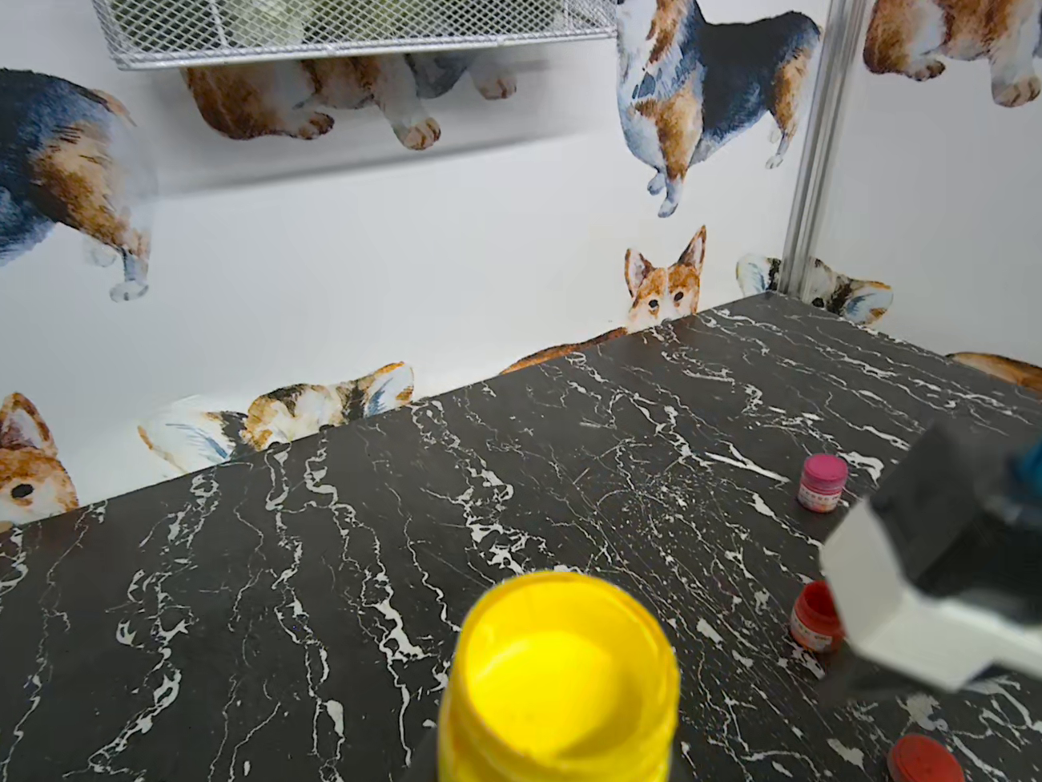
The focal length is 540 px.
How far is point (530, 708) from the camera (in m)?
0.07
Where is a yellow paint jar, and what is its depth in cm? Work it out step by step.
Position in the image: (559, 705)
Edges: (438, 732), (669, 767)
Size in the image = √((669 - 438)² + (767 - 732)²) = 234 px
Physical size ≈ 3.0 cm
Depth = focal length · physical size / size in the image = 540 · 3.0 / 234 = 6.9 cm
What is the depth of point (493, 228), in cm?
63.8
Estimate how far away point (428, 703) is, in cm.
34.3
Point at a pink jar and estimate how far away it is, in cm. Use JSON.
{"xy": [826, 471], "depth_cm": 45.3}
